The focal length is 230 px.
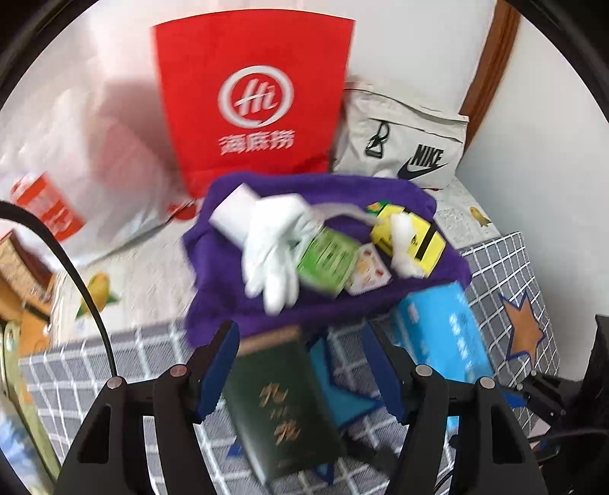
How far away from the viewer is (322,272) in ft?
0.833

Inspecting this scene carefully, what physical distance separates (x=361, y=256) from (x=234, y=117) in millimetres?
243

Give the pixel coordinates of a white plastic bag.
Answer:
(76, 152)

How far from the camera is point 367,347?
10.4 centimetres

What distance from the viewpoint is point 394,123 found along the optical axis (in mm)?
306

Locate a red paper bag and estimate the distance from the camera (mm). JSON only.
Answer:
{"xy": [255, 99], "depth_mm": 223}

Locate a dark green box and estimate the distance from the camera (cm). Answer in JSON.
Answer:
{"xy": [282, 404], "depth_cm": 15.5}

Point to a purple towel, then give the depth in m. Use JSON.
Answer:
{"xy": [236, 305], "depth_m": 0.233}

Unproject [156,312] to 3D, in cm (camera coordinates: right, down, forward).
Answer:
(-17.1, 5.6, 23.5)

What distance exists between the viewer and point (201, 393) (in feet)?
0.213

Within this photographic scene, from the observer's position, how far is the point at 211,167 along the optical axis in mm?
294

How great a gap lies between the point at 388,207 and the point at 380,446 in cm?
30.8

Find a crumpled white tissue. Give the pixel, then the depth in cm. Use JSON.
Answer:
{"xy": [404, 244], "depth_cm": 28.8}

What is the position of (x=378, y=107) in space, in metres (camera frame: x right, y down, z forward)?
(0.122, -0.247, 0.292)

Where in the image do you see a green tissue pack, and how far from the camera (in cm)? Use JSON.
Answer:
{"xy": [326, 261], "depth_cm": 26.2}

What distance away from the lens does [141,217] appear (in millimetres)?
249

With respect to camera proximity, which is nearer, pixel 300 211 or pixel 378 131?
pixel 300 211

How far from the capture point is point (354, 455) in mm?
179

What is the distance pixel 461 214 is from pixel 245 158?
43.2 centimetres

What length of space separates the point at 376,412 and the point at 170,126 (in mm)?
411

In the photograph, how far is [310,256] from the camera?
261 millimetres

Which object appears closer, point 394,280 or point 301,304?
point 301,304

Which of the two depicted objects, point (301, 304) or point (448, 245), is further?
point (448, 245)
